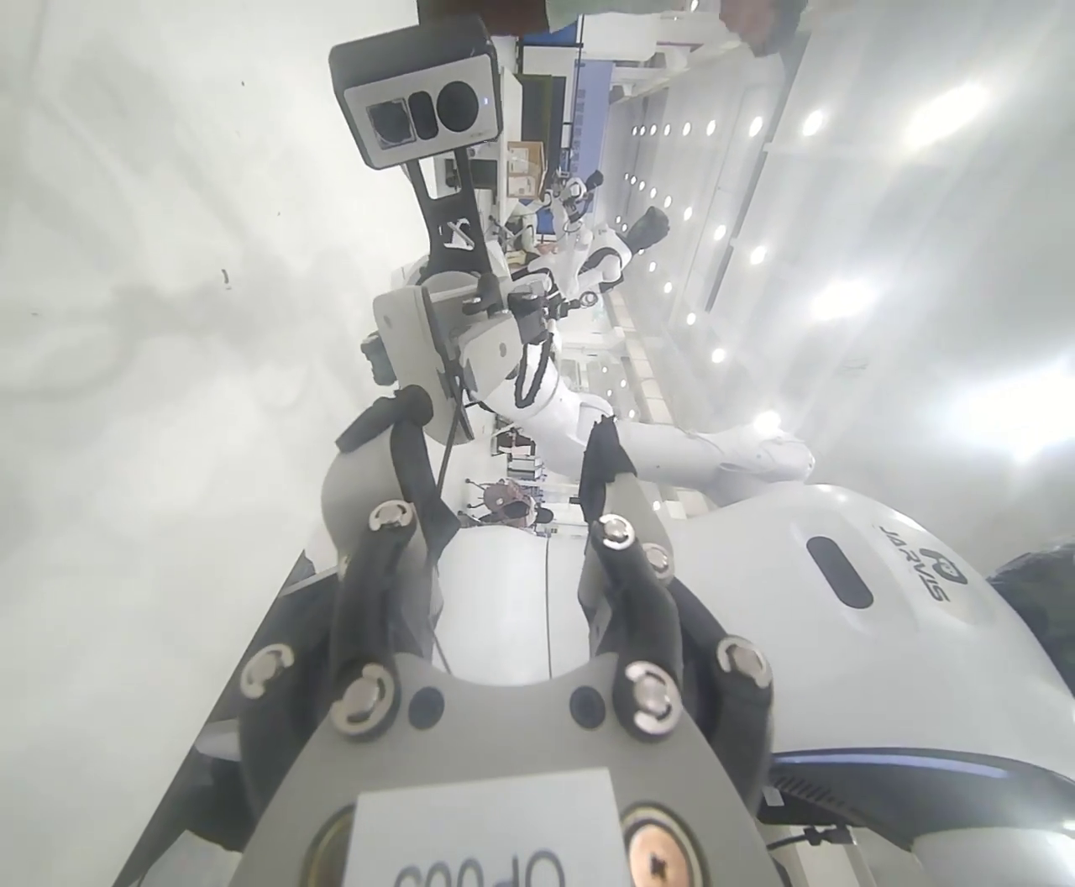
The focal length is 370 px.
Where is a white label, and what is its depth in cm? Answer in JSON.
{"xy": [486, 831], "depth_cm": 4.5}
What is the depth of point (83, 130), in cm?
15.7
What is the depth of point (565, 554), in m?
0.41
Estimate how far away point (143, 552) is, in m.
0.19
